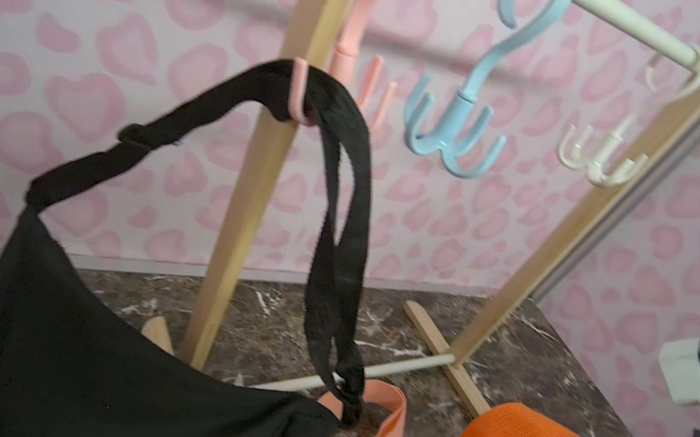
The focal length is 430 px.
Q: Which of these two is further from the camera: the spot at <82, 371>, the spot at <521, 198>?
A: the spot at <521, 198>
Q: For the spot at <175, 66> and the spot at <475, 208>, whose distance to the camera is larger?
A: the spot at <475, 208>
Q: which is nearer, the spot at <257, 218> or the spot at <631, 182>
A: the spot at <257, 218>
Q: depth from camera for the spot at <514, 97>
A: 65.0 cm
